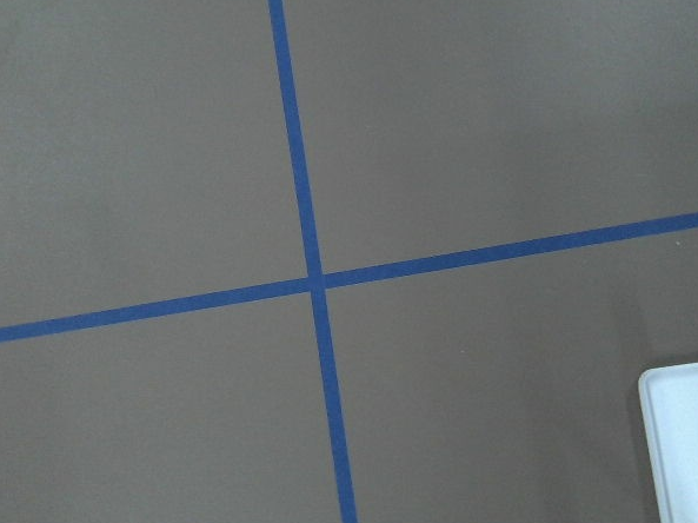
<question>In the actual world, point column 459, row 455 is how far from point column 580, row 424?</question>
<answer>From point column 459, row 455 to point column 580, row 424 it is 0.083 m.</answer>
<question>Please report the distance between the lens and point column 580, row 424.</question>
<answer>Point column 580, row 424 has a depth from the camera of 0.361 m.</answer>
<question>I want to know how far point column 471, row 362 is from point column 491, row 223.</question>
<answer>Going straight from point column 471, row 362 to point column 491, row 223 covers 0.096 m.</answer>
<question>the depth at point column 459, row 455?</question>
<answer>In camera coordinates, point column 459, row 455 has a depth of 0.358 m.</answer>
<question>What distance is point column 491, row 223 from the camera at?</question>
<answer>The photo places point column 491, row 223 at a depth of 0.377 m.</answer>
